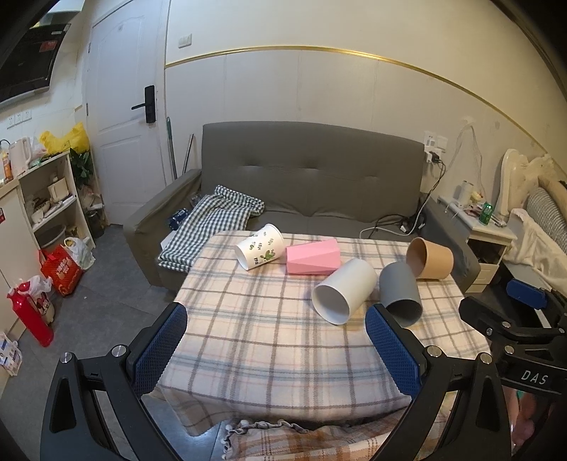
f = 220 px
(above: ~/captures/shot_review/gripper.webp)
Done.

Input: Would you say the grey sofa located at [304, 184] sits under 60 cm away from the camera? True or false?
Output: false
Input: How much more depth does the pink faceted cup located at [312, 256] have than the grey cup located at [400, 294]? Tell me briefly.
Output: Roughly 10.5 cm.
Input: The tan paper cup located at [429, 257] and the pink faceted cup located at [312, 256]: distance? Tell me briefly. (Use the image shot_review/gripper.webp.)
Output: About 23.8 cm, straight-line.
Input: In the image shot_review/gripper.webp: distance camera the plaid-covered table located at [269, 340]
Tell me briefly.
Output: Around 29.3 cm.
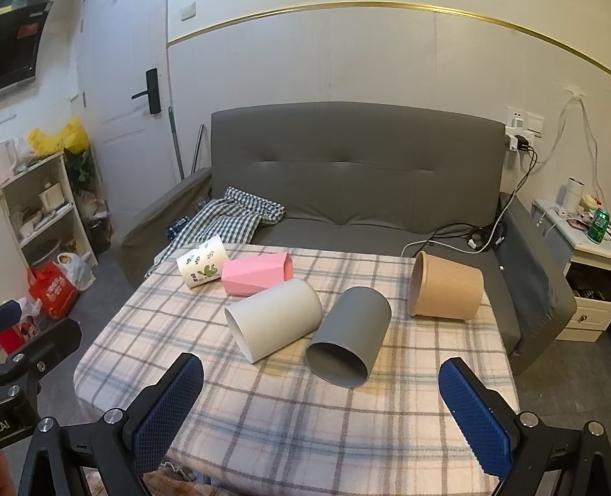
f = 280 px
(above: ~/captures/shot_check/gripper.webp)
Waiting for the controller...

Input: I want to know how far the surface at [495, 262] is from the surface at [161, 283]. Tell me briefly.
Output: They're about 95.9 cm apart.
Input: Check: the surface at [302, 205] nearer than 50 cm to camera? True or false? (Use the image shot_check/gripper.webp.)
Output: false
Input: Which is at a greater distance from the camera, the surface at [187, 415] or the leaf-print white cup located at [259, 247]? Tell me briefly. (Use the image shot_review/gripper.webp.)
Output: The leaf-print white cup located at [259, 247], by depth.
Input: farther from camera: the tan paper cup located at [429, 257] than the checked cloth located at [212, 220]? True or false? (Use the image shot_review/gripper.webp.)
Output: false
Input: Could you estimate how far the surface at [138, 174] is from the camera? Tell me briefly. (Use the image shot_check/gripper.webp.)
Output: It's 150.2 cm away.
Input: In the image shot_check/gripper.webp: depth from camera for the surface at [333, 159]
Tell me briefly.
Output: Somewhere near 100.1 cm.
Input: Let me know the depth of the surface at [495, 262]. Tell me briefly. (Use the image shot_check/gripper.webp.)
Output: Close to 79.7 cm.
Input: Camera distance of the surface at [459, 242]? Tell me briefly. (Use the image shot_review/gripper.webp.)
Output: It's 64.7 cm away.
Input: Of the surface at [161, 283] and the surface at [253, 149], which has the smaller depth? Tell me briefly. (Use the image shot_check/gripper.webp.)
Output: The surface at [161, 283] is nearer the lens.
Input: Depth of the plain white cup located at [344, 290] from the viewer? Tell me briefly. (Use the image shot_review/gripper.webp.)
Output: 28.9 cm or so.
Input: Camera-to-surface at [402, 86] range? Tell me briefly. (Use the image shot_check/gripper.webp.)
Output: The camera is 88.9 cm from the surface at [402, 86].
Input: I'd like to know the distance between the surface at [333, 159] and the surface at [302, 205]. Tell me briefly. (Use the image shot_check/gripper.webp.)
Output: It comes to 21.6 cm.
